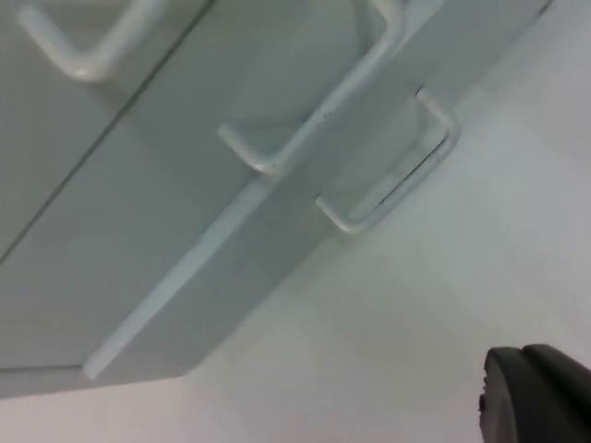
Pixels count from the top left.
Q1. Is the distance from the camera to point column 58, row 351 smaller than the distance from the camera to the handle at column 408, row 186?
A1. yes

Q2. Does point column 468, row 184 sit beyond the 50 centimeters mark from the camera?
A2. no

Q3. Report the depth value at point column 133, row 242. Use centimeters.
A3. about 21.8 centimeters

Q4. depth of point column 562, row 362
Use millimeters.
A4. about 108 millimeters

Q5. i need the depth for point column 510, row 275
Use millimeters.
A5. about 280 millimeters

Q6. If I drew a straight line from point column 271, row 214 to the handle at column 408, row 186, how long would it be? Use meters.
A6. about 0.085 meters

